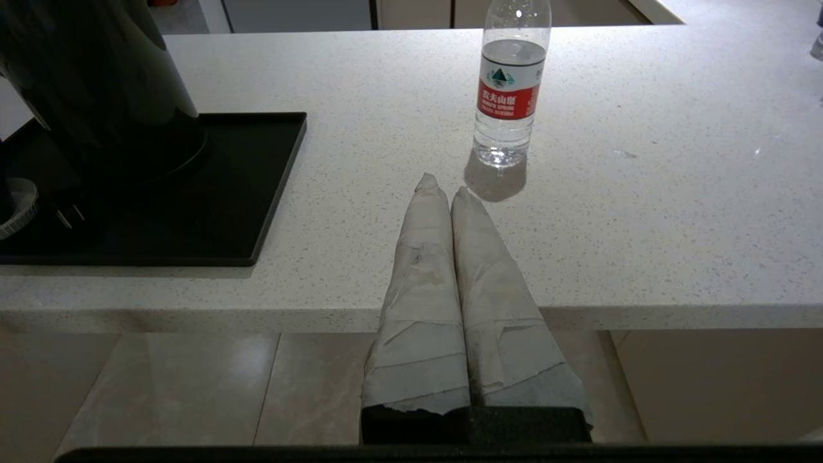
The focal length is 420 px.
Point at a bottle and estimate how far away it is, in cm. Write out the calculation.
Pixel: (512, 56)
Endpoints: (479, 76), (538, 86)
Size in pixels = sqrt((538 - 479)^2 + (86 - 76)^2) = 60 px
True size: about 5.7 cm
Depth = focal length * true size / size in pixels = 420 * 5.7 / 60 = 39.9 cm
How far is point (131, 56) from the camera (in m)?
0.367
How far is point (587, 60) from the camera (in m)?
0.645
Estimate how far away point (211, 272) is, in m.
0.363
